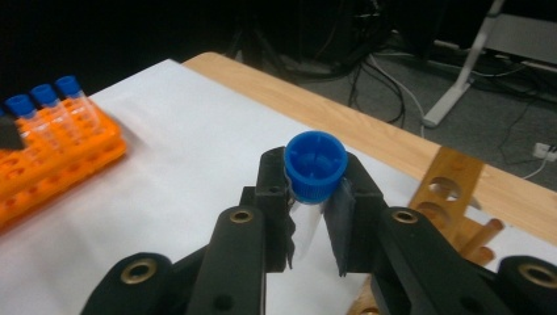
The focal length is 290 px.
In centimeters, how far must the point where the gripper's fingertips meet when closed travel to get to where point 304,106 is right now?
37.2

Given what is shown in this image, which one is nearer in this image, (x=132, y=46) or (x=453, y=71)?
(x=132, y=46)

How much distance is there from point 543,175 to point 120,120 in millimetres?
1445

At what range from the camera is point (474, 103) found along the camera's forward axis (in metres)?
1.43

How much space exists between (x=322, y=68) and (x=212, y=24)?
667 mm

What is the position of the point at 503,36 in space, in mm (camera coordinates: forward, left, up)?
(1264, -1007, 541)

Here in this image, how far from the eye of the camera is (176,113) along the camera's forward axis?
17.41 inches

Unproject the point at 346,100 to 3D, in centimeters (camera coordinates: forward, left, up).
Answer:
(152.1, -36.2, 30.2)

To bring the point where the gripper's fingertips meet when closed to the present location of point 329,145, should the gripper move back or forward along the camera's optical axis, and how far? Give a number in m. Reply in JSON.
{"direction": "back", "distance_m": 0.029}

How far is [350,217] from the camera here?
0.247ft

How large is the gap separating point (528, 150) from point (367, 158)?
126.9 cm

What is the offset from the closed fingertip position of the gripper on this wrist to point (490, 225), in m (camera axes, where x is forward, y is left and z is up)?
(0.095, -0.147, -0.043)

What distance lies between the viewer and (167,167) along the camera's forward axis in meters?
0.36

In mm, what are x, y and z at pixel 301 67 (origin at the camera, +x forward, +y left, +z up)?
(1674, -137, 525)

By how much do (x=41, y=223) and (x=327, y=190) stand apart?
36.3 cm

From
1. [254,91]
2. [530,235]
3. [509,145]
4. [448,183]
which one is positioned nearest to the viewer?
[448,183]

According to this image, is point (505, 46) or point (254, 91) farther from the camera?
point (505, 46)

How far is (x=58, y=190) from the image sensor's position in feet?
1.12

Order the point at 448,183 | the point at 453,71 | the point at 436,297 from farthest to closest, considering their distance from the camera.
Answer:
the point at 453,71 → the point at 448,183 → the point at 436,297

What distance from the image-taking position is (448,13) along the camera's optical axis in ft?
5.61

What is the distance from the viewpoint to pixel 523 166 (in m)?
1.14

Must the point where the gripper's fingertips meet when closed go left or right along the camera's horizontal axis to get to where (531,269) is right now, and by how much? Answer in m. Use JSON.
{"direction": "right", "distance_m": 0.041}

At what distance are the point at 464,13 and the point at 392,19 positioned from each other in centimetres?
40.1

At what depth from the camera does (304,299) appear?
244 mm

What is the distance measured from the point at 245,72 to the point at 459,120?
1.22 meters

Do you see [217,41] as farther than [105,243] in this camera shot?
Yes

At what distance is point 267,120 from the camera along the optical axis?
0.42m
